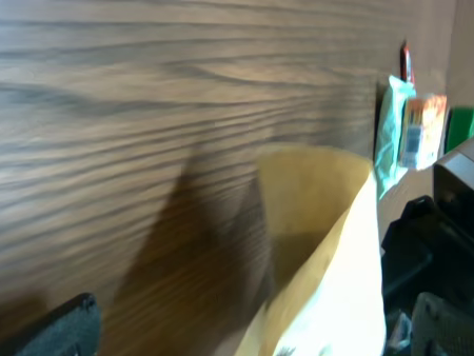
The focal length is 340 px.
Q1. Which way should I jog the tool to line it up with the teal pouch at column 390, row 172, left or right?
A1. Right.

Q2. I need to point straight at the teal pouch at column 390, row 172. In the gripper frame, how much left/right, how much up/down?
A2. Right: 6.0 in, down: 2.9 in.

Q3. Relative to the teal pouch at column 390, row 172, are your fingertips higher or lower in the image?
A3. Lower.

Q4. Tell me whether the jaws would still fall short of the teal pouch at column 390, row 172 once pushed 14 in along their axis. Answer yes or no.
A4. No.

